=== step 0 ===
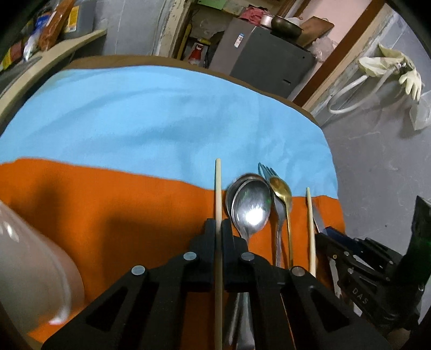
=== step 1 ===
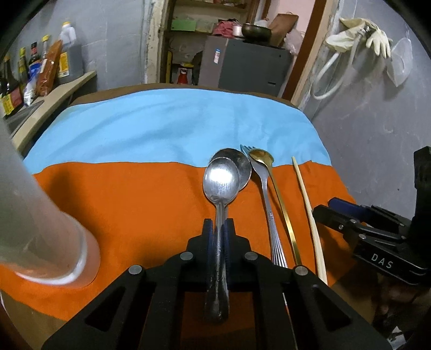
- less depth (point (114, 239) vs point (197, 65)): point (114, 239)
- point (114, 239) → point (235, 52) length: 1.048 meters
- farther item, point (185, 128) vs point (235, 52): point (235, 52)
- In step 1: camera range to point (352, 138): 0.545 meters
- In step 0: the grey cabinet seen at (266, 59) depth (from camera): 0.744 meters
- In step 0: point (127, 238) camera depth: 0.093 meters
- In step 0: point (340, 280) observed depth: 0.103 meters
